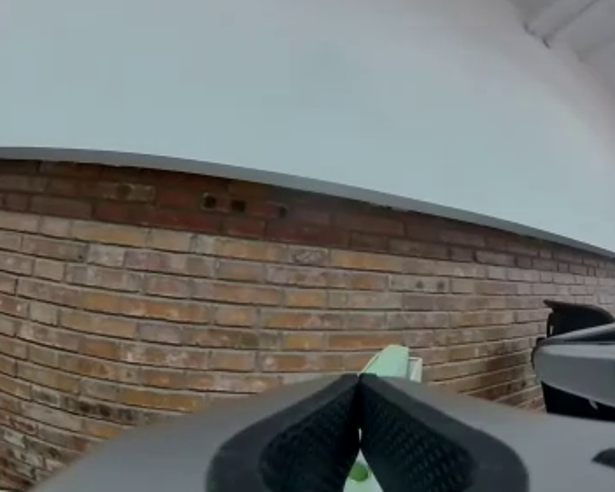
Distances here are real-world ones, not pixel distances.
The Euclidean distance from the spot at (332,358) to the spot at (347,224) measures 379 mm.
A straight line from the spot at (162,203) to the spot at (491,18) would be 1690 mm long.
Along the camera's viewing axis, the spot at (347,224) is 755 mm out.
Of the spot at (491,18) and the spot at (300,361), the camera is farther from the spot at (491,18).
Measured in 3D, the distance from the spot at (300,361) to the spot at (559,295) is 1228 mm.
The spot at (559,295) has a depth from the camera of 905 mm.
